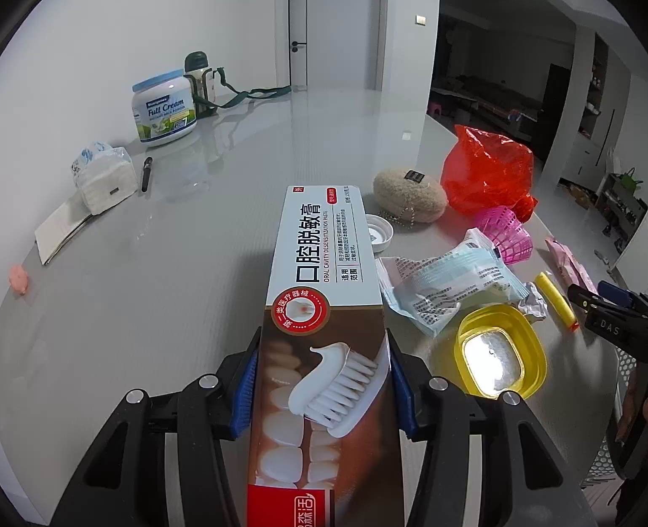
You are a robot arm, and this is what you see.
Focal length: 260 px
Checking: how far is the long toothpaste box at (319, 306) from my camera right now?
10.7 cm
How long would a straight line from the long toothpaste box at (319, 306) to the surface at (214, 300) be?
10.9 cm
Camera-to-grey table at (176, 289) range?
18.6 cm
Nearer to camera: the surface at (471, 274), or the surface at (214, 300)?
the surface at (471, 274)
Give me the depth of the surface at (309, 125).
45.8 cm
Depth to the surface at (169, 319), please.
16.7 cm
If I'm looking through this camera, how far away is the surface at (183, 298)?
18.0 cm
